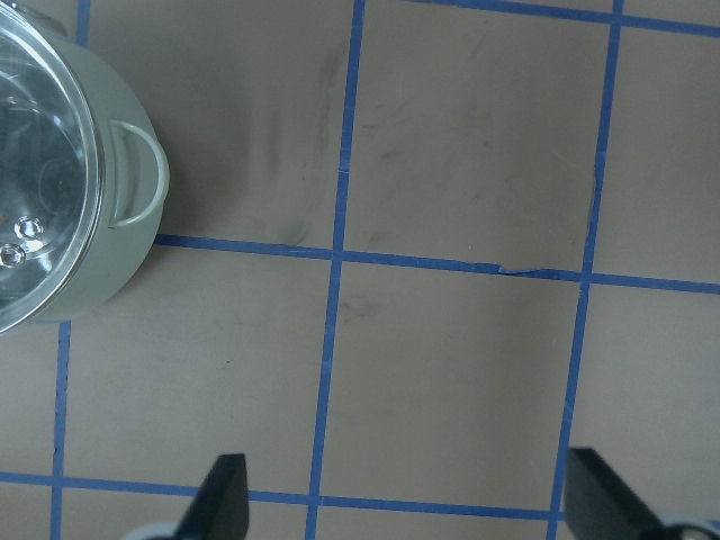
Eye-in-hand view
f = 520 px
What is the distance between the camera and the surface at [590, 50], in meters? 0.47 m
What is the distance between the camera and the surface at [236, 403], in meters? 0.49 m
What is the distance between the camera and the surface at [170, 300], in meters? 0.48 m
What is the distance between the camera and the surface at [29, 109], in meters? 0.42 m
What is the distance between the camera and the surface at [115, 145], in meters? 0.35 m
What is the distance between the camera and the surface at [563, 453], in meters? 0.51 m
